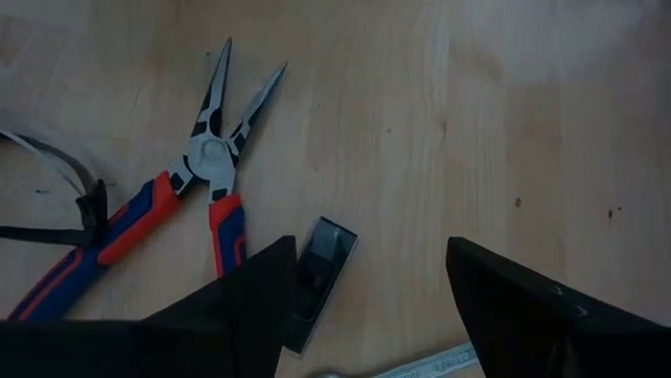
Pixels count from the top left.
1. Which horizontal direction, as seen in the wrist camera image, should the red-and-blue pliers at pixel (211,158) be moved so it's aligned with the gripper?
right
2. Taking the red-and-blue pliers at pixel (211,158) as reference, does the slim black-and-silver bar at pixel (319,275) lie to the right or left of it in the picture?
right
